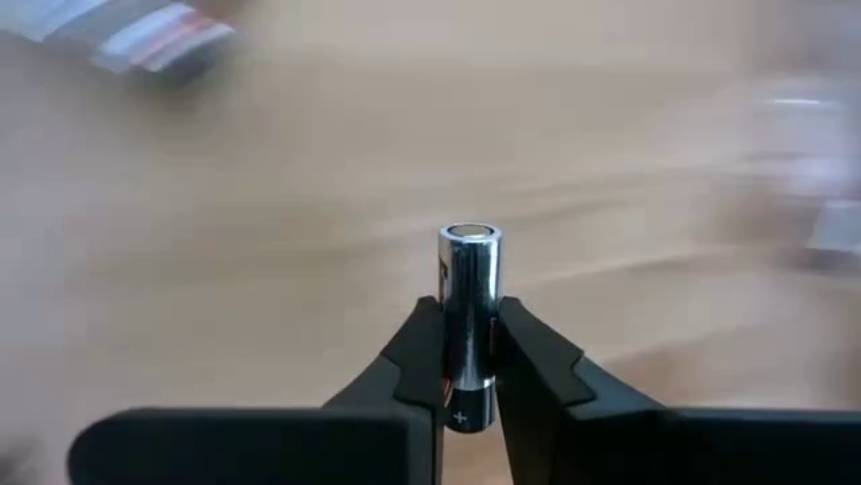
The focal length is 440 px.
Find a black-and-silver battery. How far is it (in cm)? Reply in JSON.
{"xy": [471, 240], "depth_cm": 9.0}
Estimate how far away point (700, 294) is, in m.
0.24
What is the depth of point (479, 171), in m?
0.18
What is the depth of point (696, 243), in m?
0.24
